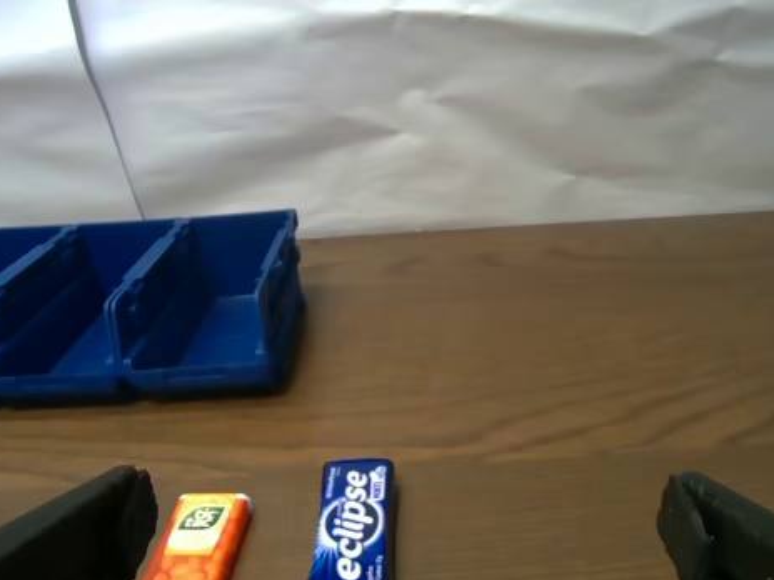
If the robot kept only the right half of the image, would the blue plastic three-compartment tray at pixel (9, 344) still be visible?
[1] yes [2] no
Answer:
2
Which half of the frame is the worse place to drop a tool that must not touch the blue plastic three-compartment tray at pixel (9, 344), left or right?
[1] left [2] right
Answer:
1
